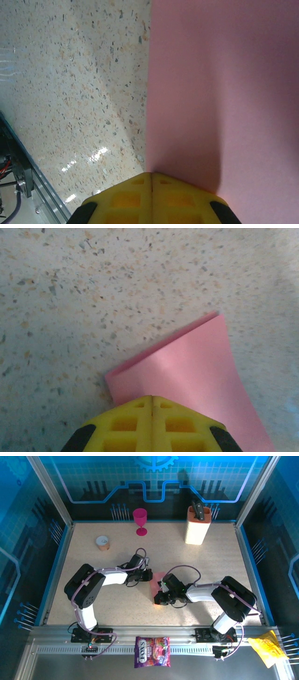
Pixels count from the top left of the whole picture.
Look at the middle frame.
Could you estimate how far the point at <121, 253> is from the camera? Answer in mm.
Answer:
About 101 mm.
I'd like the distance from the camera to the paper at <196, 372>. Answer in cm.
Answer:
About 12.4 cm.
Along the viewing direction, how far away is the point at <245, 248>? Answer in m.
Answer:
About 0.156 m.
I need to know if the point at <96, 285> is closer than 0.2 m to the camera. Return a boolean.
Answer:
True
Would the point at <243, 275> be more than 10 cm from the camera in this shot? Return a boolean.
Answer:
True
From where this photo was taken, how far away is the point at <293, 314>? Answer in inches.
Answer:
About 7.6 in.
